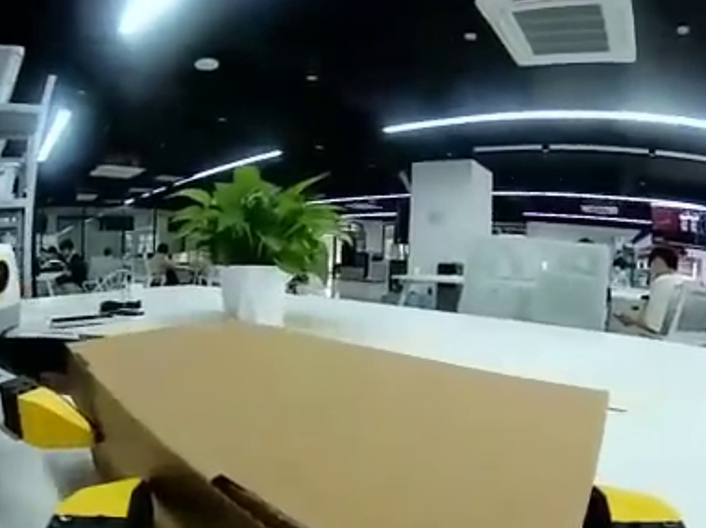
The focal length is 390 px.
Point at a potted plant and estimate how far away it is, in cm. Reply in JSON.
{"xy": [259, 231], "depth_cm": 72.7}
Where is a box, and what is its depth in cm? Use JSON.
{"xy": [374, 504], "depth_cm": 8.7}
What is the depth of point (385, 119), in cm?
382.8
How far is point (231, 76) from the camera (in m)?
2.878
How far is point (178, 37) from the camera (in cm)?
215.4
